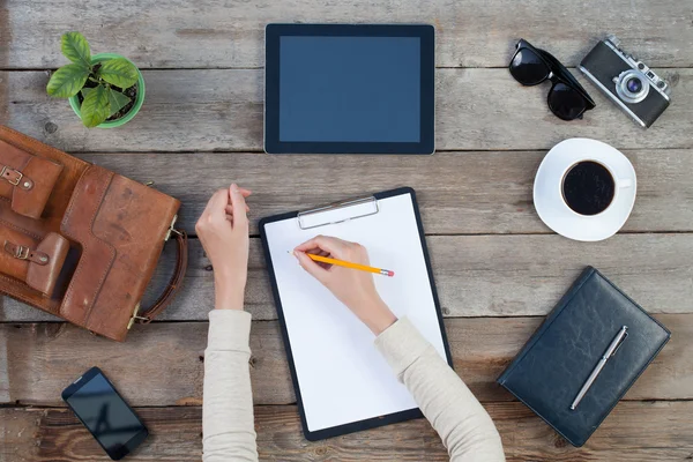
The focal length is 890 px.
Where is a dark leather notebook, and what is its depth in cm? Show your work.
Location: (581, 355)
Opposite edges: (539, 415), (627, 297)
Apparent size = sqrt((627 - 539)^2 + (415 - 297)^2) = 147 px
Physical size ≈ 20.5 cm
Depth = focal length * physical size / apparent size = 890 * 20.5 / 147 = 124.1 cm
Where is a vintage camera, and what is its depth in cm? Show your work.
Location: (626, 81)
Opposite edges: (591, 50), (661, 113)
Apparent size = sqrt((661 - 591)^2 + (113 - 50)^2) = 94 px
Physical size ≈ 13.3 cm
Depth = focal length * physical size / apparent size = 890 * 13.3 / 94 = 125.9 cm
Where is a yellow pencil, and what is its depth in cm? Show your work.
Location: (350, 265)
Opposite edges: (289, 252), (394, 274)
Apparent size = sqrt((394 - 289)^2 + (274 - 252)^2) = 107 px
Physical size ≈ 14.3 cm
Depth = focal length * physical size / apparent size = 890 * 14.3 / 107 = 118.9 cm
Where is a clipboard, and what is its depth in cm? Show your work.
Location: (343, 317)
Opposite edges: (345, 201), (348, 432)
Apparent size = sqrt((348 - 345)^2 + (432 - 201)^2) = 231 px
Physical size ≈ 32.4 cm
Depth = focal length * physical size / apparent size = 890 * 32.4 / 231 = 124.8 cm
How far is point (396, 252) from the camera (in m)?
1.257
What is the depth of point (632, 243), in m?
1.280
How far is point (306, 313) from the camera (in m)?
1.250
